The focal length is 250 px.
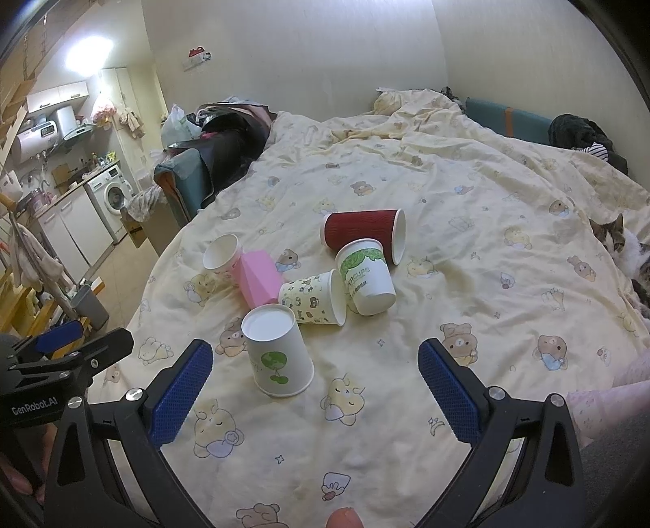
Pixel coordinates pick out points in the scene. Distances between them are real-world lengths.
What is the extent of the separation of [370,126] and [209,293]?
1130 millimetres

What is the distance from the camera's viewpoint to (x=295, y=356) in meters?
0.23

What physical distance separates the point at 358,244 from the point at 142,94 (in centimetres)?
386.7

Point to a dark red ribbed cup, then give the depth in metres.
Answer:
(363, 233), 0.360 metres

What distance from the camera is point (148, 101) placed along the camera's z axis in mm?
2305

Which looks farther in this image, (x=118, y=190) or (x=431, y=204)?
(x=118, y=190)

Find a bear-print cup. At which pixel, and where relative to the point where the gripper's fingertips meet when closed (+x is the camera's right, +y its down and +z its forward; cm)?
(315,296), offset (-0.1, -0.7, 15.3)

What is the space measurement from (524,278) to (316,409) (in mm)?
348

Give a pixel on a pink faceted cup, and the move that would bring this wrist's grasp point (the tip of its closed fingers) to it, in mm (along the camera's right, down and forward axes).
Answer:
[257,282], offset (-77, -21, 200)

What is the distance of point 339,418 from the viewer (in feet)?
0.68

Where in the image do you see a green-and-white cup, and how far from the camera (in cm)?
(367, 276), 29.9 cm

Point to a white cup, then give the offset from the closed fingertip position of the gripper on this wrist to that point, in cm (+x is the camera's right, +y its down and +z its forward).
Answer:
(221, 253), offset (-14.9, -6.3, 25.1)

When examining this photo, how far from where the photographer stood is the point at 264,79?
1.30m

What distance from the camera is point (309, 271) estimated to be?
40.7cm

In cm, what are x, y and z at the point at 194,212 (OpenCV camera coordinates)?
(-34.6, -16.7, 65.0)

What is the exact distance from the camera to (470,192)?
48.2cm

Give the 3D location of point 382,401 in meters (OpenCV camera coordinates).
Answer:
(0.068, 0.131, 0.218)

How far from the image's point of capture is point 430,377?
91 mm

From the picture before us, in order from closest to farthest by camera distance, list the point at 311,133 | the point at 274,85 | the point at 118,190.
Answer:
the point at 311,133 < the point at 274,85 < the point at 118,190

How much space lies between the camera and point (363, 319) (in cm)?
31.5

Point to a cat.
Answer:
(621, 247)

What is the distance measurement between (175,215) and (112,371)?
0.52 meters

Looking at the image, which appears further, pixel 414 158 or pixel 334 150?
pixel 334 150
